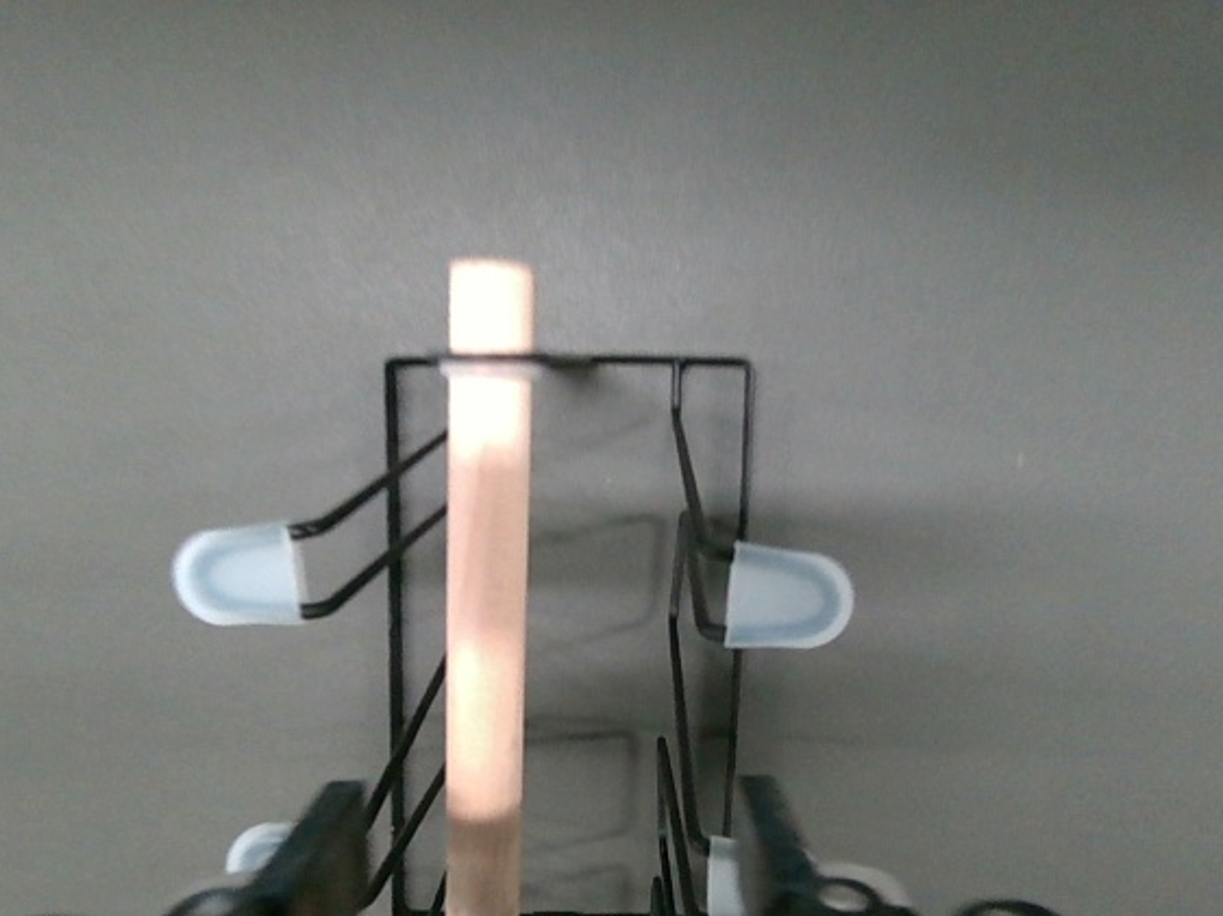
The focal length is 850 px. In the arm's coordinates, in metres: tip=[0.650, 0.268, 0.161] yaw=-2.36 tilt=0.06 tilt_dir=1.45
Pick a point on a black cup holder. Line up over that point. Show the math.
Black cup holder: pixel (558, 653)
Spot straight below the gripper: (601, 640)
Error right in the picture ~ -0.017 m
Error up in the picture ~ -0.006 m
Picture right, in the arm's axes = (cos(yaw), sin(yaw)) = (cos(-2.36), sin(-2.36)) = (-0.710, -0.704)
Picture up, in the arm's axes = (-sin(yaw), cos(yaw)) = (0.704, -0.710)
Move = error right * picture right + error up * picture up = -0.017 * (-0.710, -0.704) + (-0.006) * (0.704, -0.710) = (0.008, 0.016) m
New position = tip + move = (0.650, 0.268) + (0.008, 0.016) = (0.658, 0.284) m
Length of the move = sqrt(0.008**2 + 0.016**2) = 0.018 m
Lined up to begin with (within 0.02 m)? 0.018 < 0.02, so yes
